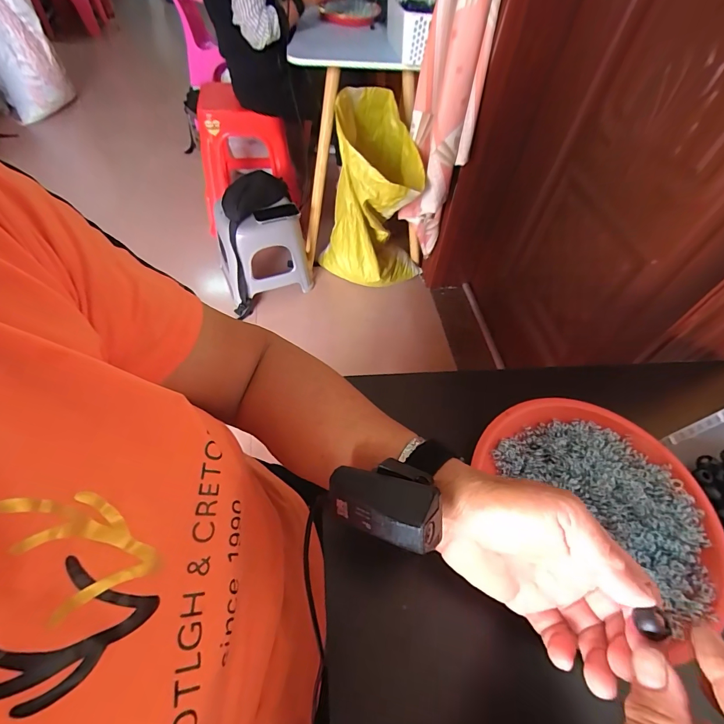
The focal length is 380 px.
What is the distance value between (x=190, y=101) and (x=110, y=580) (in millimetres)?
2322

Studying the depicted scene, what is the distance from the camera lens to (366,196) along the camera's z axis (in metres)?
1.120

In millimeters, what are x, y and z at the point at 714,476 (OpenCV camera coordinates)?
(311, 101, 332)

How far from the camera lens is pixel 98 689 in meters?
0.154

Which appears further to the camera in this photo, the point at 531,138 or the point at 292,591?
the point at 531,138

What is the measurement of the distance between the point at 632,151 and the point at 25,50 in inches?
105.05

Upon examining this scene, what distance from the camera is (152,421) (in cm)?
20.7

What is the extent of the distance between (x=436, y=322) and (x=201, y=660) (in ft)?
4.569

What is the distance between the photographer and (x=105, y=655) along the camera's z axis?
0.524 feet

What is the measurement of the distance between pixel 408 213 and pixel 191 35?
4.849ft

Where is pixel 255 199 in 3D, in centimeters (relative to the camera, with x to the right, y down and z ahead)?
(-39.6, -60.6, 140.2)

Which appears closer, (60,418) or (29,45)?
(60,418)

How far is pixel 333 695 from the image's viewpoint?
1.031 feet

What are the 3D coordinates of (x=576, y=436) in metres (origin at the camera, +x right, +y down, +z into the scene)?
(0.194, 0.067, 0.340)

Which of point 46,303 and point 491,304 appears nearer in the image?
point 46,303

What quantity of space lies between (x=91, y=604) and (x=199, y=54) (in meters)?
2.394

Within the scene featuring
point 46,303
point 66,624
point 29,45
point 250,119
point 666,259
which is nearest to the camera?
point 66,624

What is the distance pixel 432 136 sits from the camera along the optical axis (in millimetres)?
1074

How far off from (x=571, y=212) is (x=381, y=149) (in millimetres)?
646

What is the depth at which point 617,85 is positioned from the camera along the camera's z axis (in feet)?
2.569

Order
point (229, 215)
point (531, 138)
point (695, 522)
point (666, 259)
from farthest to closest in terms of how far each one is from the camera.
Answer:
point (229, 215) > point (531, 138) > point (666, 259) > point (695, 522)

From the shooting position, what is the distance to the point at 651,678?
171 millimetres

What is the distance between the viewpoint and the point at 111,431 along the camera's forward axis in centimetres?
19.0
